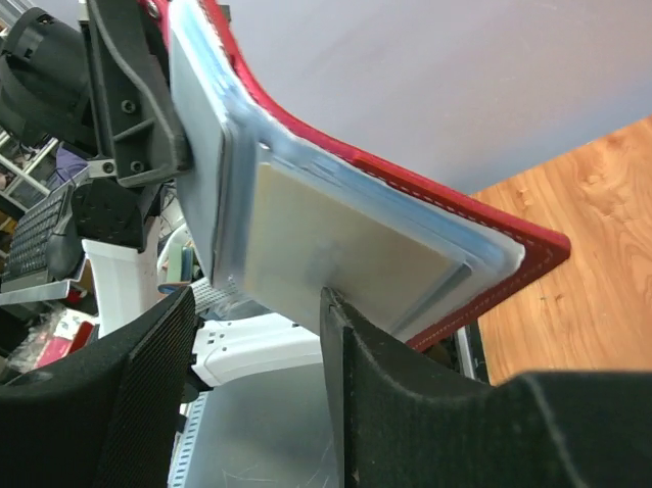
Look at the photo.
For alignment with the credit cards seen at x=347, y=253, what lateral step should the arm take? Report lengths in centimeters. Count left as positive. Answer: -3
